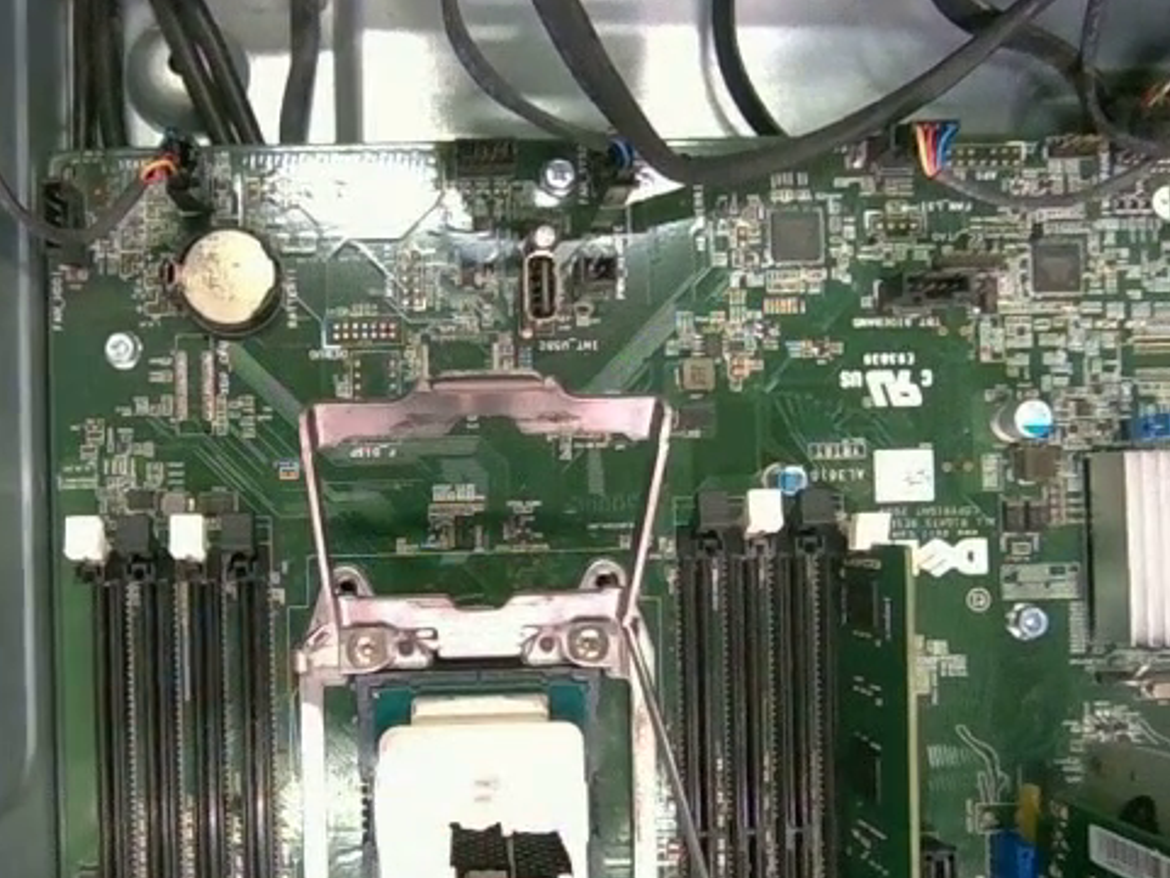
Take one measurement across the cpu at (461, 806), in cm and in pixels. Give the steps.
Physical size ~ 4.5 cm
Edge pixels: (373, 812), (586, 799)
Apparent size = sqrt((586 - 373)**2 + (812 - 799)**2) = 213 px
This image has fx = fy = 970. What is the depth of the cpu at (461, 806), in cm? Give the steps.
Depth = focal length * physical size / apparent size = 970 * 4.5 / 213 = 20.5 cm
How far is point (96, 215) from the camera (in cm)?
20.8
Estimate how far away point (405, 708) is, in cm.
20.2
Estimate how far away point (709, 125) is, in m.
0.225
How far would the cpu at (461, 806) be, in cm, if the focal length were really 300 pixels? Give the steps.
Depth = focal length * physical size / apparent size = 300 * 4.5 / 213 = 6.3 cm
